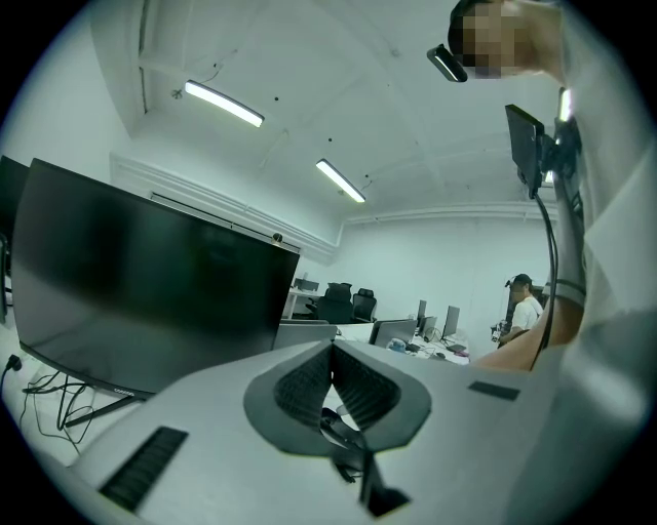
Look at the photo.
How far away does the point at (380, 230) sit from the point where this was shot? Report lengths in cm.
359.6 cm

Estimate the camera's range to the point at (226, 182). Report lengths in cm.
259.3 cm

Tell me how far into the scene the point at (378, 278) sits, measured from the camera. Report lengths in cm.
336.2 cm

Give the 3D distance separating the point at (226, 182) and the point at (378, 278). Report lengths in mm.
3832 mm

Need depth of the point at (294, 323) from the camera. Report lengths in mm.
518 mm

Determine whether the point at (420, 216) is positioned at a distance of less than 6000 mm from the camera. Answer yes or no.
yes

